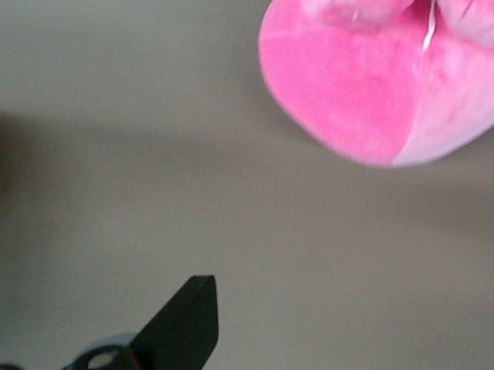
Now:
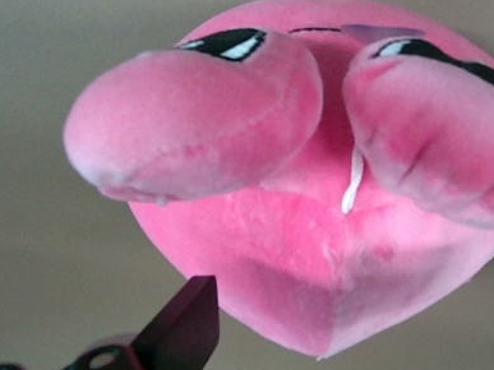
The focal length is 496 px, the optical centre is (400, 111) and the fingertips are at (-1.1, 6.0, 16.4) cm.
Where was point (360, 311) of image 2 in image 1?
[428, 115]
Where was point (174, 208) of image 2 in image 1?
[318, 57]
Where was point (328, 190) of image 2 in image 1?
[416, 36]
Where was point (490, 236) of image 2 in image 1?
out of view
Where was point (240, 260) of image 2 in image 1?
[359, 83]
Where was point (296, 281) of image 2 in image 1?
[394, 92]
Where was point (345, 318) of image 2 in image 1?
[420, 116]
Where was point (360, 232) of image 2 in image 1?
[432, 62]
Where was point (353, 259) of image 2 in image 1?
[428, 77]
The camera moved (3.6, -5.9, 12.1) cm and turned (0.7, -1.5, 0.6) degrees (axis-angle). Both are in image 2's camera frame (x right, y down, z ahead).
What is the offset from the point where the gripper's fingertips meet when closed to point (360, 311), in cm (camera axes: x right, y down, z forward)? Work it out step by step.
Match in image 1: (428, 115)
Lens distortion: small
Corrected for the turn = (428, 115) rotated by (-0.7, 1.5, -0.6) degrees = (441, 121)
Disparity in y = 121 - 311 = -190 px
Pixels from centre = 121 - 111 = 10 px
Depth = (focal length * move down - pixels from centre * move ahead) / disparity = (496 * (-5.9) - 10 * 12.1) / (-190) = (-2926.4 - 121) / (-190) = -3047.4 / (-190) = 16.0 cm
Right of the camera = (x - centre x) * depth / focal length = (360 - 400) * 16.0 / 496 = -1.3 cm
Down from the camera = (y - centre y) * depth / focal length = (311 - 111) * 16.0 / 496 = 6.5 cm
From the fingertips = (right, down, depth) - fingertips = (-1.3, 6.5, 16.0) - (-1.1, 6.0, 16.4) = (-0.2, 0.5, -0.4) cm
Is that point where the fingertips would close? yes
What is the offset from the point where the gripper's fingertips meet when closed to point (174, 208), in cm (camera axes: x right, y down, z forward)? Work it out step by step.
Match in image 1: (318, 57)
Lens distortion: small
Corrected for the turn = (318, 57) rotated by (-0.7, 1.5, -0.6) degrees = (331, 64)
Disparity in x = 331 - 174 = 157 px
Pixels from centre = 331 - 400 = -69 px
Depth = (focal length * move right - pixels from centre * move ahead) / disparity = (496 * 3.6 - (-69) * 12.1) / 157 = (1785.6 - (-834.9)) / 157 = 2620.5 / 157 = 16.7 cm
Right of the camera = (x - centre x) * depth / focal length = (174 - 400) * 16.7 / 496 = -7.6 cm
Down from the camera = (y - centre y) * depth / focal length = (208 - 111) * 16.7 / 496 = 3.3 cm
From the fingertips = (right, down, depth) - fingertips = (-7.6, 3.3, 16.7) - (-1.1, 6.0, 16.4) = (-6.5, -2.7, 0.3) cm
Is that point where the fingertips would close? no
